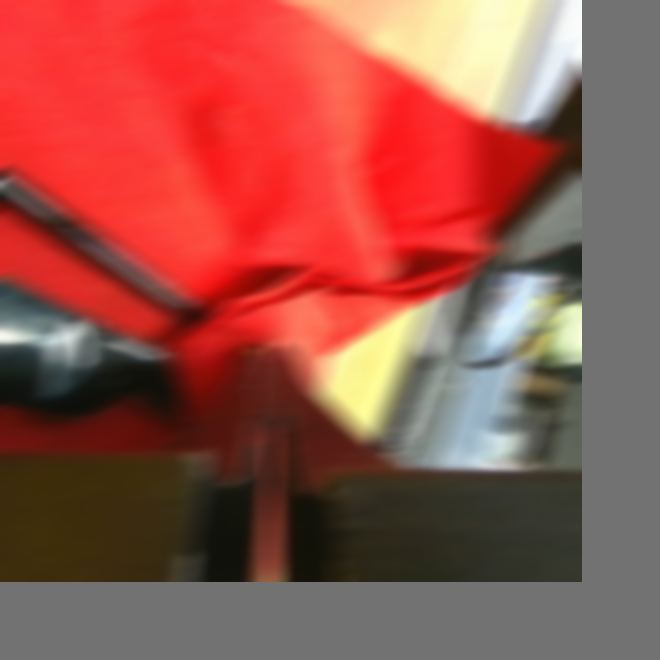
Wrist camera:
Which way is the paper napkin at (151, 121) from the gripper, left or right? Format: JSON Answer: {"estimate": "left"}
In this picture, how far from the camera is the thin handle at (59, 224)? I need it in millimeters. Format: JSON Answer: {"estimate_mm": 93}
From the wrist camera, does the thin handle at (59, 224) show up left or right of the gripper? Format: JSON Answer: {"estimate": "left"}
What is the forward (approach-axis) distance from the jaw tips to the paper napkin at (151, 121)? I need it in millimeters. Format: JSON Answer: {"estimate_mm": 15}
